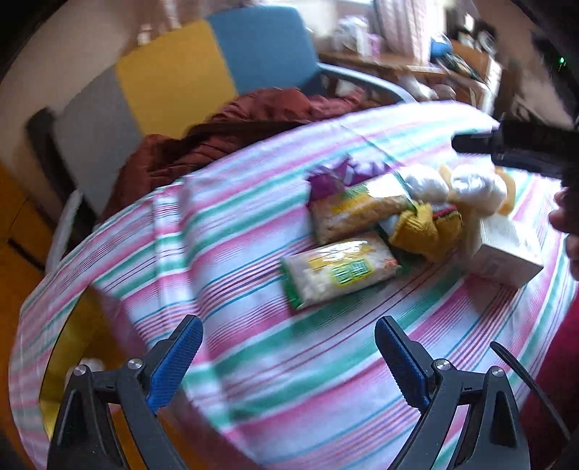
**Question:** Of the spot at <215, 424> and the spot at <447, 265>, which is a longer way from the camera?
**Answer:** The spot at <447, 265>.

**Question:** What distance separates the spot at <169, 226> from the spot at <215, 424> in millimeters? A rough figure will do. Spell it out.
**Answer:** Two hundred fifty-nine millimetres.

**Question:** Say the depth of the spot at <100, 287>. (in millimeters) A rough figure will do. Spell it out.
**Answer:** Two hundred forty-seven millimetres.

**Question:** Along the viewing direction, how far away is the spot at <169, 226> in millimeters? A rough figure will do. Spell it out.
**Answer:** Two hundred eighty-five millimetres.

